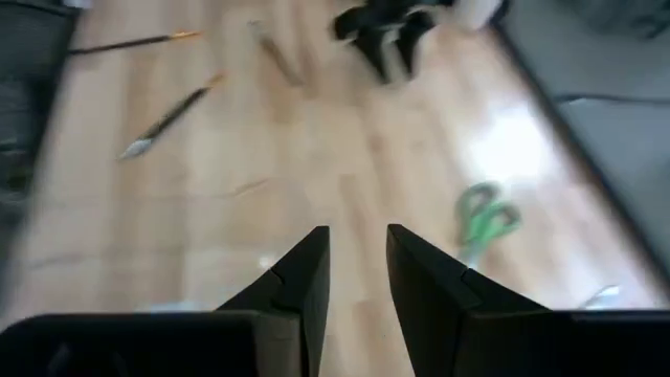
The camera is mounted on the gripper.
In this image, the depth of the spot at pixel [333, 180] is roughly 42.3 cm.
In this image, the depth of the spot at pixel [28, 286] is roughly 29.1 cm.
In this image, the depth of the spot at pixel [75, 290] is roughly 29.7 cm.
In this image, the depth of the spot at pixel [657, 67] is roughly 275.7 cm.
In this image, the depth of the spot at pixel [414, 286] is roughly 8.0 cm.
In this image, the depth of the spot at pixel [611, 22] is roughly 287.7 cm.
